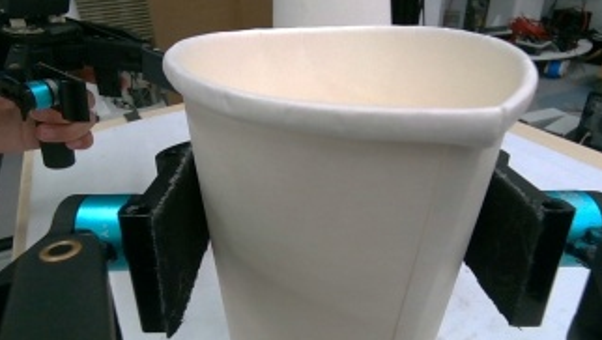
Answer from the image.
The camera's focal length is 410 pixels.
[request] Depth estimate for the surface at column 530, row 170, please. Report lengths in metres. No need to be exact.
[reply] 0.40 metres
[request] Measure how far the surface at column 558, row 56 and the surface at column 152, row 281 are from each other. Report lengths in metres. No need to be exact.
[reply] 3.16 metres
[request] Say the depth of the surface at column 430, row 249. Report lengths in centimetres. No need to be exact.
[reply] 7 centimetres
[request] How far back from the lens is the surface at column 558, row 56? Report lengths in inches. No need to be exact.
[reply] 104 inches
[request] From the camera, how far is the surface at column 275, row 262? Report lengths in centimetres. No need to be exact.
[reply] 8 centimetres
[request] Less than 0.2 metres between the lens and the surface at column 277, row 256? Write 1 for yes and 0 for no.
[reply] 1
